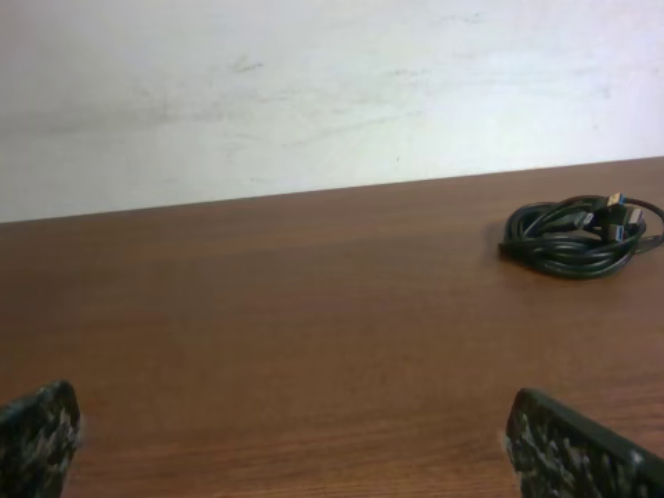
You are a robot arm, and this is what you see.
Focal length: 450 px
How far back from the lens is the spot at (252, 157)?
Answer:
23.5 in
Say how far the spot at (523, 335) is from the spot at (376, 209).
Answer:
10.0 in
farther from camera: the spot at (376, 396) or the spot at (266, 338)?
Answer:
the spot at (266, 338)
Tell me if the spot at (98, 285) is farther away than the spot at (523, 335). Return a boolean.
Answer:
true
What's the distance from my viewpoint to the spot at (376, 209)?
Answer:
22.1 in
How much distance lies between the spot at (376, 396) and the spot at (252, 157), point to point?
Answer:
15.3 in
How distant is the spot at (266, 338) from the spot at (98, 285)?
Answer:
8.2 in
